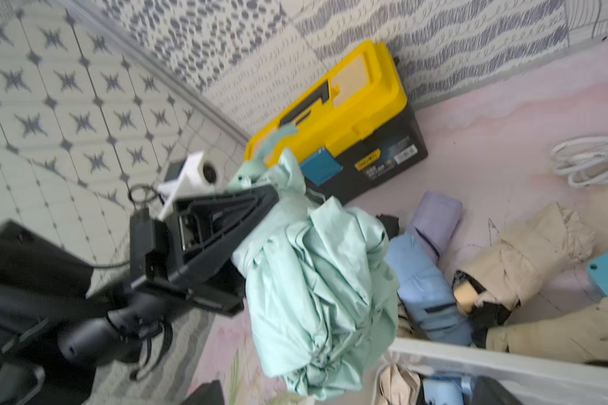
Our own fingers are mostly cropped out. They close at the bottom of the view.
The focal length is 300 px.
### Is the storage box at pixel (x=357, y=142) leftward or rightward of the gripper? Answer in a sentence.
The storage box at pixel (x=357, y=142) lies to the gripper's right.

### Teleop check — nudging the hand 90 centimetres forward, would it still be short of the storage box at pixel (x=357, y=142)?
no

